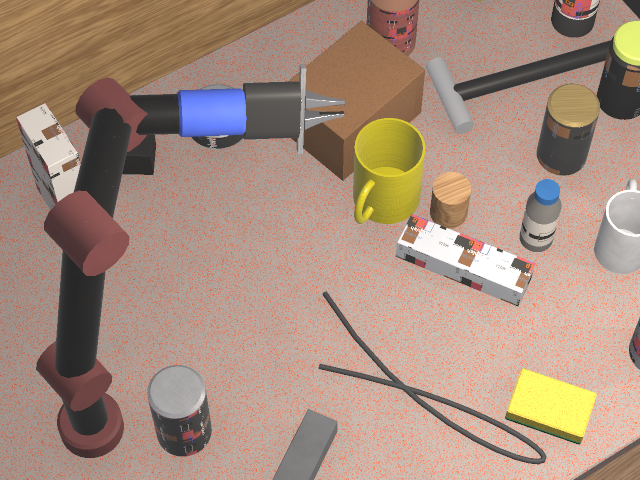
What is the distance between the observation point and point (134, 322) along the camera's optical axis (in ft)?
6.393

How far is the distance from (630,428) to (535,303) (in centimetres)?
19.7

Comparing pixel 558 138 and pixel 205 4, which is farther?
pixel 205 4

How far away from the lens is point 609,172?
80.99 inches

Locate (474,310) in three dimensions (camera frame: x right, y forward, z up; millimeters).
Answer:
(193, 1957, -88)

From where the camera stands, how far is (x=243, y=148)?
2.076 metres

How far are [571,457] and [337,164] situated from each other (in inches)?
18.89

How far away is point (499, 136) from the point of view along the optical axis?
2085 mm

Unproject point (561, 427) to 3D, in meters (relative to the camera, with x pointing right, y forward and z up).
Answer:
(0.285, 1.851, -0.221)

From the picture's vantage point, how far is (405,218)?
202.0cm

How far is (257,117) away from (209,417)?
363mm

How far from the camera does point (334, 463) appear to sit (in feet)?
6.089

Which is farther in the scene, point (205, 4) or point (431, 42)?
point (205, 4)

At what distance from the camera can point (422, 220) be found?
1.977 meters

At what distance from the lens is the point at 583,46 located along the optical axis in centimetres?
215.9

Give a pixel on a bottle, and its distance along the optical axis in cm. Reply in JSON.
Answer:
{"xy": [541, 216], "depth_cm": 192.4}

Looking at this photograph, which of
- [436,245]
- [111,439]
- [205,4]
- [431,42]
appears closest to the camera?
[111,439]

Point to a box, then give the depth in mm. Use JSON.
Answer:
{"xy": [465, 260], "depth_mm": 1948}

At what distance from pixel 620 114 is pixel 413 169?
334 millimetres
